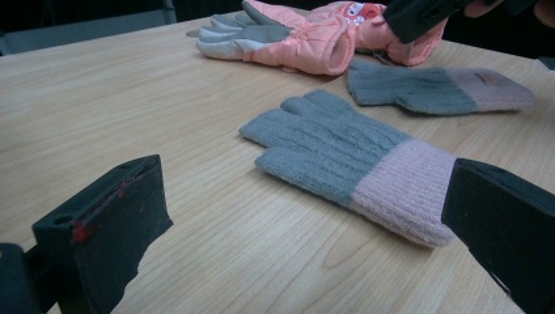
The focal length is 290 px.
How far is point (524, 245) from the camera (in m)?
0.06
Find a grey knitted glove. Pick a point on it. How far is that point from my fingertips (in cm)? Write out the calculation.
Where the fingertips would meet: pixel (301, 176), depth ≈ 11.4 cm
Grey knitted glove: pixel (433, 90), depth ≈ 27.2 cm
Ahead = object depth - fingertip depth = 27.2 - 11.4 = 15.8 cm
Right of the fingertips ≈ 14.1 cm
Down from the fingertips ≈ -7.1 cm
Distance = √(ahead² + right² + down²) = √(15.8² + 14.1² + (-7.1)²) = 22.3 cm
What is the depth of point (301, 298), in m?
0.13
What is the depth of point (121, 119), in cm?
24.5
